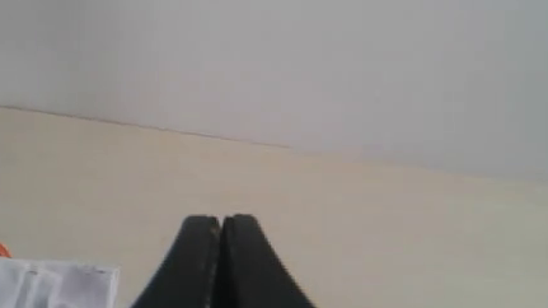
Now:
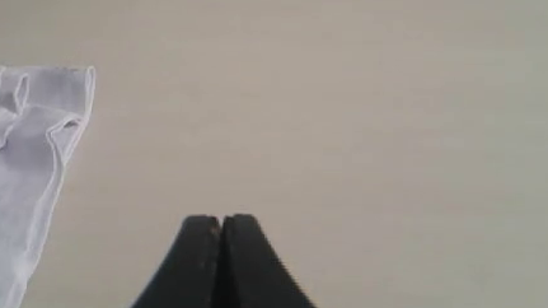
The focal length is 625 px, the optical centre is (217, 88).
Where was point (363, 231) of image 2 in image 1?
out of view
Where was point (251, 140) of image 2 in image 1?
out of view
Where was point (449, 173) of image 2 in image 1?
out of view
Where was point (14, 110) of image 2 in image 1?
out of view
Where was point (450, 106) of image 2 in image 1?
out of view
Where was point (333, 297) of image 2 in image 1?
out of view
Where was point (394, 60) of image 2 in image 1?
[387, 280]
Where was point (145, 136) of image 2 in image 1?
out of view
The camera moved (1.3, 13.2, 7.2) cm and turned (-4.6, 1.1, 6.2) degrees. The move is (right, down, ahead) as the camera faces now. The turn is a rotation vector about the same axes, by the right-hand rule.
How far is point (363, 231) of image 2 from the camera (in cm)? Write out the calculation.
Match in image 1: out of view, so can't triangulate
Depth ≈ 36.0 cm
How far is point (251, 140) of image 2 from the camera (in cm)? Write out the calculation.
Match in image 1: out of view, so can't triangulate
Depth ≈ 42.6 cm
